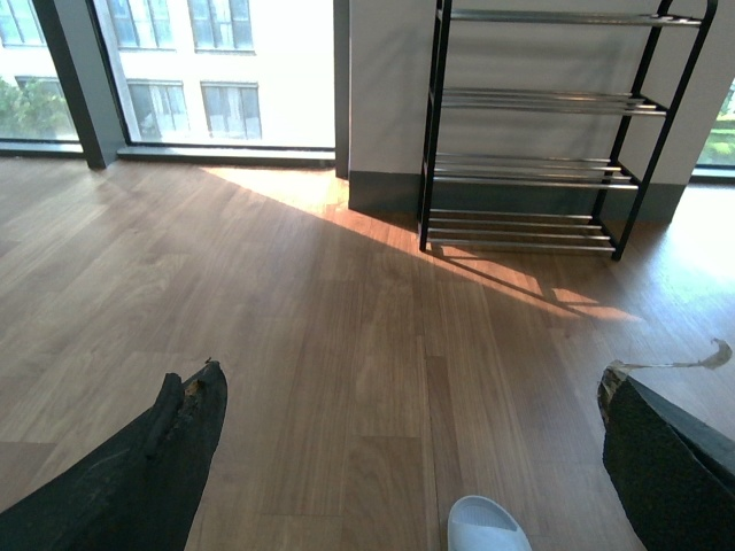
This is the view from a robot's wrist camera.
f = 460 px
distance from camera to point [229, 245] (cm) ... 115.4
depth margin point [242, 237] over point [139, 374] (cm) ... 41.2
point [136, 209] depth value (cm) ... 132.9
